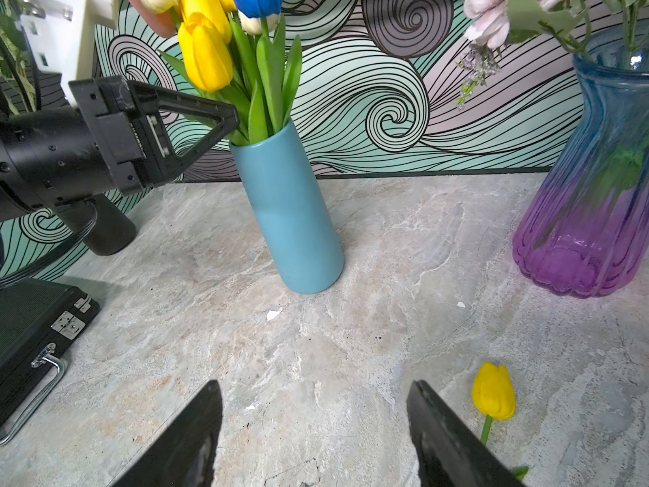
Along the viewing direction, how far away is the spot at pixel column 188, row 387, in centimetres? 35.1 centimetres.
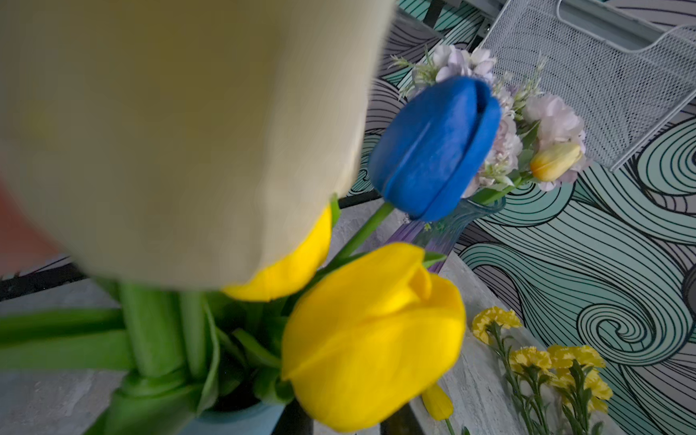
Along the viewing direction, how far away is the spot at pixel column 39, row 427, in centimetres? 22.9 centimetres.
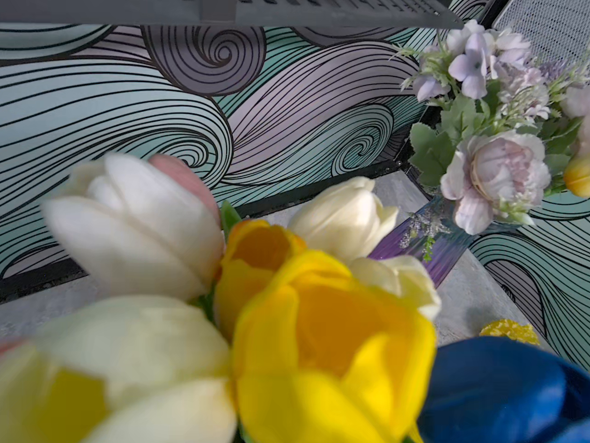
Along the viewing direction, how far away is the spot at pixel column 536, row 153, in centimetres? 19.6 centimetres.
